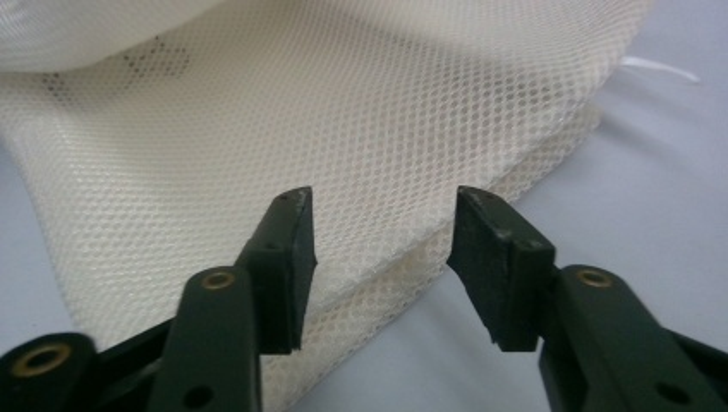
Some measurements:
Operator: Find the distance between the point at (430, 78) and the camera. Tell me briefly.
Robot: Around 0.210 m.
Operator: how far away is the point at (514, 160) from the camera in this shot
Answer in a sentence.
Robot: The point at (514, 160) sits about 0.169 m away.
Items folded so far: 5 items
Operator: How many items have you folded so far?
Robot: I have folded 5 items so far.
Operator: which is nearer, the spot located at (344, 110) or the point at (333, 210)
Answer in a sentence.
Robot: The point at (333, 210) is in front.
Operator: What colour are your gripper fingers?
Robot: Black
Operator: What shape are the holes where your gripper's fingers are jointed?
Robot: They are round.
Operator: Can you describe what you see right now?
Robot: I see a piece of off-white mesh fabric, partly folded, lying on a pale bluish-grey surface, with my two dark gripper fingers open in front of it.
